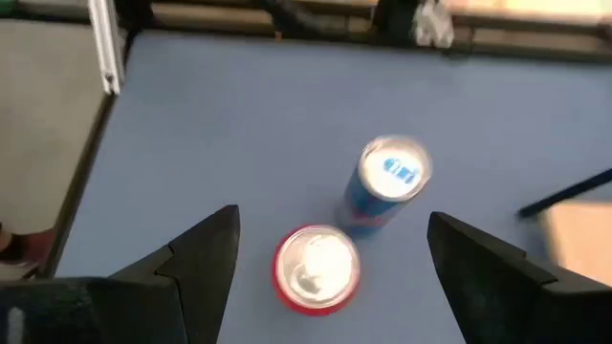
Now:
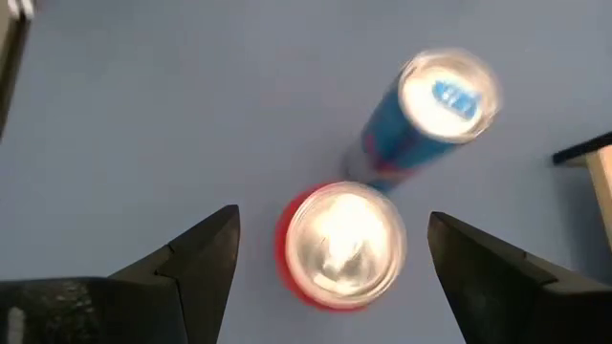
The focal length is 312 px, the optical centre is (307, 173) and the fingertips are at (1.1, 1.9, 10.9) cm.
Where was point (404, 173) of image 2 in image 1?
[372, 221]
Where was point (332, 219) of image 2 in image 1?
[309, 250]
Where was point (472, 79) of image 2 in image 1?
[413, 157]
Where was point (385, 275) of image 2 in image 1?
[346, 288]
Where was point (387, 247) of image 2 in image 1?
[347, 271]
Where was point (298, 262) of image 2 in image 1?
[286, 278]
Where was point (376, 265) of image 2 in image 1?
[339, 282]
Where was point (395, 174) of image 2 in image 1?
[366, 222]
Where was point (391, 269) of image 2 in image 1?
[350, 285]
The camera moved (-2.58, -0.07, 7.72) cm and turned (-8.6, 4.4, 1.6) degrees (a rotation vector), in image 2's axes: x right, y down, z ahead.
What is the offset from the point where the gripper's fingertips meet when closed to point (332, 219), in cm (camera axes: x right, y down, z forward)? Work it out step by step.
Same point in image 1: (309, 250)
Lens distortion: small
Without the rotation = (309, 250) rotated by (8.6, -4.4, -1.6) degrees = (287, 202)
Parallax in x = 287 - 332 = -45 px
Pixels from centre = 287 - 307 = -20 px
Depth = (focal length * move right - pixels from centre * move ahead) / parallax = (312 * (-2.58) - (-20) * 7.72) / (-45) = (-804.96 - (-154.4)) / (-45) = -650.56 / (-45) = 14.5 cm
Right of the camera = (x - centre x) * depth / focal length = (332 - 307) * 14.5 / 312 = 1.2 cm
Down from the camera = (y - centre y) * depth / focal length = (219 - 173) * 14.5 / 312 = 2.1 cm
Offset = (right, down, depth) - fingertips = (1.2, 2.1, 14.5) - (1.1, 1.9, 10.9) = (0.1, 0.2, 3.6) cm
Between the fingers? no
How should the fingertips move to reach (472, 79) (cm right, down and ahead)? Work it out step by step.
Same point in image 1: (413, 157)
Lens distortion: small
Without the rotation = (413, 157) rotated by (8.6, -4.4, -1.6) degrees = (388, 108)
Parallax in x = 388 - 472 = -84 px
Pixels from centre = 388 - 307 = 81 px
Depth = (focal length * move right - pixels from centre * move ahead) / parallax = (312 * (-2.58) - 81 * 7.72) / (-84) = (-804.96 - 625.32) / (-84) = -1430.28 / (-84) = 17.0 cm
Right of the camera = (x - centre x) * depth / focal length = (472 - 307) * 17.0 / 312 = 9.0 cm
Down from the camera = (y - centre y) * depth / focal length = (79 - 173) * 17.0 / 312 = -5.1 cm
Offset = (right, down, depth) - fingertips = (9.0, -5.1, 17.0) - (1.1, 1.9, 10.9) = (7.9, -7.0, 6.1) cm
Between the fingers? no
